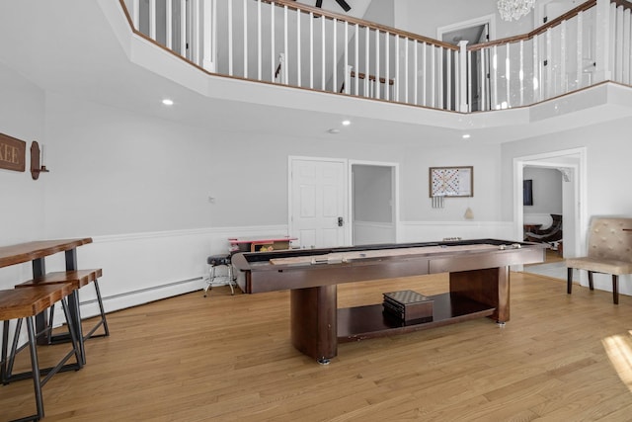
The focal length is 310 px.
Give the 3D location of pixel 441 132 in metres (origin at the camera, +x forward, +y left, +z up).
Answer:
(5.09, -2.04, 1.26)

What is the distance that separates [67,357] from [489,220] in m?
6.46

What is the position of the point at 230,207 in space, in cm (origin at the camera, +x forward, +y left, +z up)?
(510, 139, 6)

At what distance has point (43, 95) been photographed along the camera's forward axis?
130 inches

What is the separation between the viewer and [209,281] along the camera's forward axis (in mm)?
4695

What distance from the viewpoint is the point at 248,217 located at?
523 centimetres

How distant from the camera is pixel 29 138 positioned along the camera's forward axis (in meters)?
3.04

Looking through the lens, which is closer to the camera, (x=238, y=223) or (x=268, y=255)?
(x=268, y=255)

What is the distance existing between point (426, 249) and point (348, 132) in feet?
8.80

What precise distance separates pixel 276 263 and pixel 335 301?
1.81ft

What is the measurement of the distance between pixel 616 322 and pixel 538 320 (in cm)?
79

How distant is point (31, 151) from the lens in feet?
9.95

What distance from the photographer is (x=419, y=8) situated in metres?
6.38

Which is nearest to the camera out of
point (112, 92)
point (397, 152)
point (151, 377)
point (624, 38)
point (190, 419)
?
point (190, 419)

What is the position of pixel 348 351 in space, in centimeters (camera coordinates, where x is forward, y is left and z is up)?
(270, -28, -120)

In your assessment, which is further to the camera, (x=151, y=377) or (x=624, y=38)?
(x=624, y=38)

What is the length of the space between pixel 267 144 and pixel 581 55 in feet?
14.6

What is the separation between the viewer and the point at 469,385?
216cm

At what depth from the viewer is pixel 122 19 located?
2355mm

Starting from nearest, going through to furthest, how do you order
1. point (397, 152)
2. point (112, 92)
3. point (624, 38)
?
point (112, 92)
point (624, 38)
point (397, 152)

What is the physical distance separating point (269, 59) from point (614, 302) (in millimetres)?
6657

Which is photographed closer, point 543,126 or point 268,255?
point 268,255

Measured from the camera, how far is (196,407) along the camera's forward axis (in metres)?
1.95
